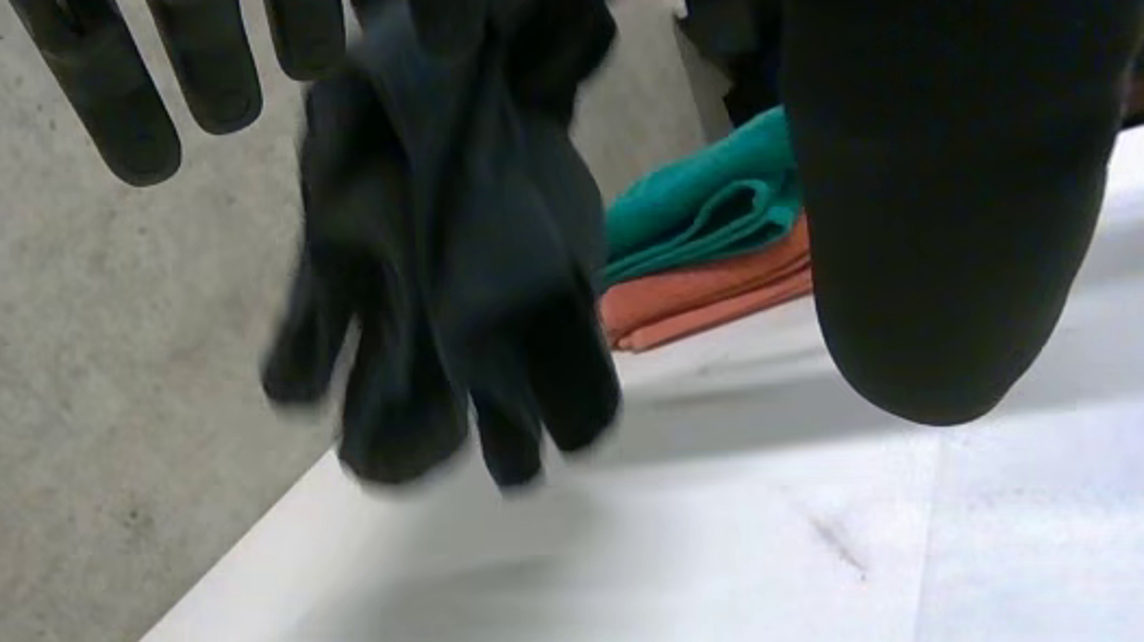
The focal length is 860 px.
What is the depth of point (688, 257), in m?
0.617
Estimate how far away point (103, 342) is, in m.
0.676
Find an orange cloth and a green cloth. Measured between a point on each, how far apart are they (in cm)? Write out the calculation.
Orange cloth: pixel (655, 310), depth ≈ 63.7 cm
Green cloth: pixel (727, 201), depth ≈ 58.9 cm
Offset across the image ≈ 8.4 cm
Depth offset = 63.7 - 58.9 = 4.8 cm
Total distance = sqrt(offset across the image^2 + depth offset^2) = sqrt(8.4^2 + 4.8^2) = 9.7 cm
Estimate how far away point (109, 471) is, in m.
0.660
